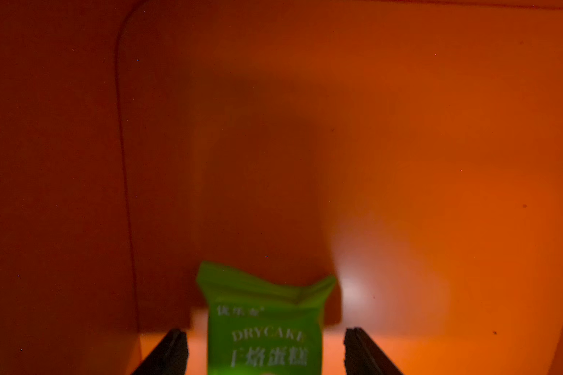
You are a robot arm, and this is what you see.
| Image-frame vertical shift to point the jaws at the green cookie packet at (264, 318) | up |
| lateral correction for the green cookie packet | left: 0.1 cm |
